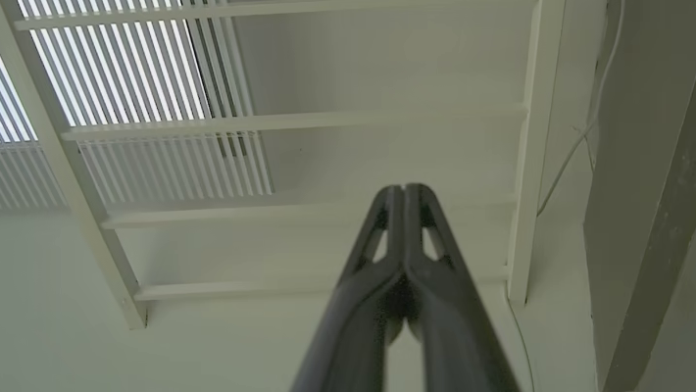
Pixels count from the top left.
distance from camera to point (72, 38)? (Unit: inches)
33.4 inches
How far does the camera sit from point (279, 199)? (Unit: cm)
115.4 centimetres
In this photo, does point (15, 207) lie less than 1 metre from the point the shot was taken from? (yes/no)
No
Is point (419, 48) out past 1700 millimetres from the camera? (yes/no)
No
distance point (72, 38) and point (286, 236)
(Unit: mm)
565 millimetres
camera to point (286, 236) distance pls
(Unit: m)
1.113 metres
